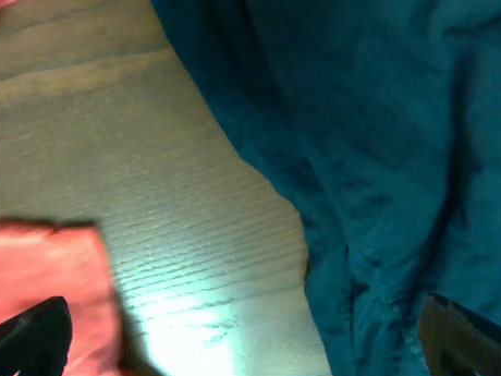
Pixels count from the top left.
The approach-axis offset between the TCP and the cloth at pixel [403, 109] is 15.3 cm.
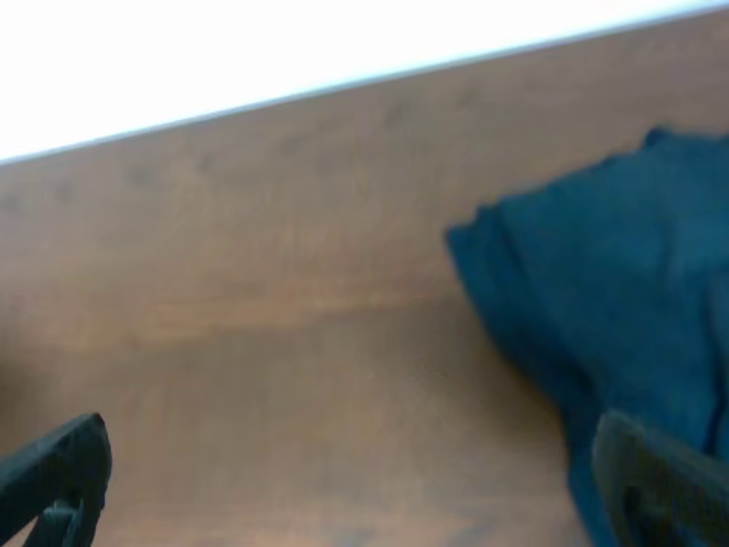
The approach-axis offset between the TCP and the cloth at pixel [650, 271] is 28.6 cm.
